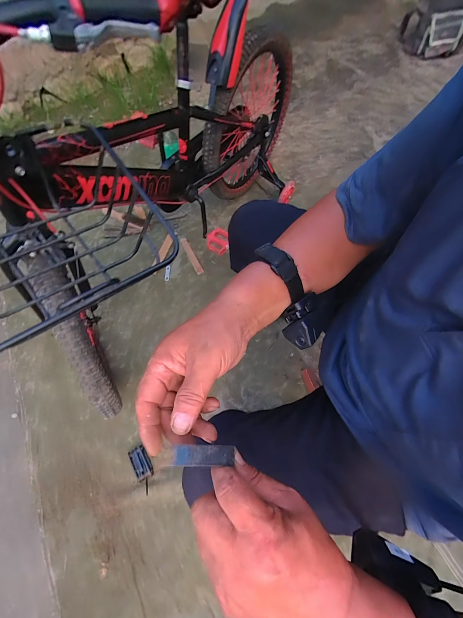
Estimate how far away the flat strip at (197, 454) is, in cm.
21.6
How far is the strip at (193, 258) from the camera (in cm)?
105.4
